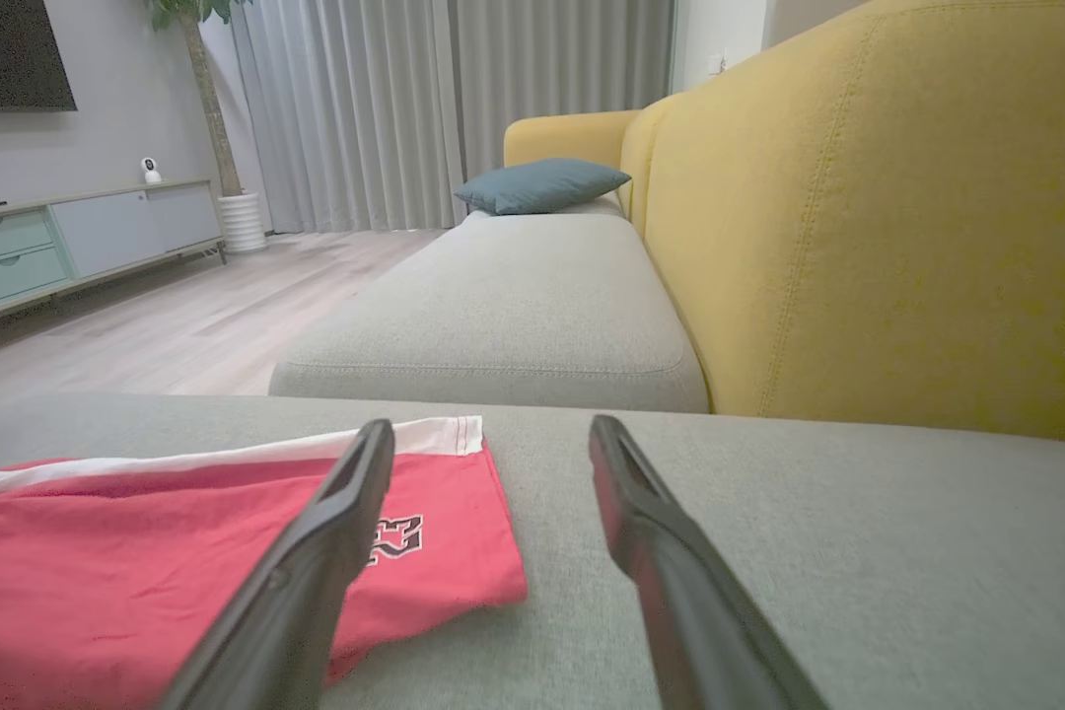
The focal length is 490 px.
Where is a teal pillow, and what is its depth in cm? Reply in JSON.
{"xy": [534, 188], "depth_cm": 155.9}
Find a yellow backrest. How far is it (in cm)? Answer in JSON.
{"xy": [881, 190], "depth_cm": 36.8}
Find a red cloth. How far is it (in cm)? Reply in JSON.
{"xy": [43, 590], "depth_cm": 19.5}
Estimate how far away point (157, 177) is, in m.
2.790
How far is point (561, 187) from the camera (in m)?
1.572
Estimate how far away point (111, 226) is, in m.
2.247
